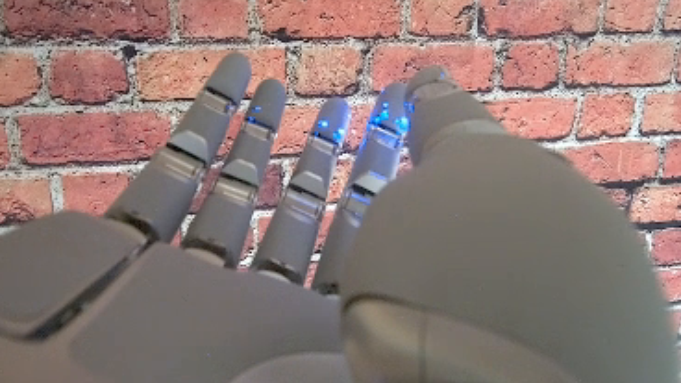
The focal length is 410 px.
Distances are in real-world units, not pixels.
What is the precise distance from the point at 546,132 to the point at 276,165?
0.397 m

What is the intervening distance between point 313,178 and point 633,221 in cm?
74.1

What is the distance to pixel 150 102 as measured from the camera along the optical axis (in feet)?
1.641

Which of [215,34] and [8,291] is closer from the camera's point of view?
[8,291]

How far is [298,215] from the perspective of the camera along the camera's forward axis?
0.402 feet

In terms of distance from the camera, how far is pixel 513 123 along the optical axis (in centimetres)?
61.1

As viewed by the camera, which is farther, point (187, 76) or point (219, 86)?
point (187, 76)

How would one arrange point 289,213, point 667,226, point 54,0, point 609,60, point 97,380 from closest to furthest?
1. point 97,380
2. point 289,213
3. point 54,0
4. point 609,60
5. point 667,226

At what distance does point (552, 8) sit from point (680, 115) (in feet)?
0.899

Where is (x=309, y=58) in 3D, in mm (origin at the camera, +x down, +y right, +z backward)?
(-161, -42, -528)

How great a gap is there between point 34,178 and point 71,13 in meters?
0.194

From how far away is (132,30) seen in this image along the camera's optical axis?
1.568 ft

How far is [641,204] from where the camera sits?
2.283ft

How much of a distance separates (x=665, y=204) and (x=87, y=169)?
866mm

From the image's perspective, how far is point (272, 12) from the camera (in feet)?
1.661

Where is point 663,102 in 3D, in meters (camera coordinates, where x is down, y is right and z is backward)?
(-0.126, 0.485, -0.662)

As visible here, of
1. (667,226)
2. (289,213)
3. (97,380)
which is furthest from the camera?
(667,226)

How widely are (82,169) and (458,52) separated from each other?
51.5 centimetres

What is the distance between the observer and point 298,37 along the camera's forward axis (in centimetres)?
52.0

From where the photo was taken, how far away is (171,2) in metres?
0.481

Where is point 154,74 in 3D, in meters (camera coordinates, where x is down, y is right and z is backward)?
(-0.135, -0.234, -0.493)

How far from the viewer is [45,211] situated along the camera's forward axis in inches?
19.68
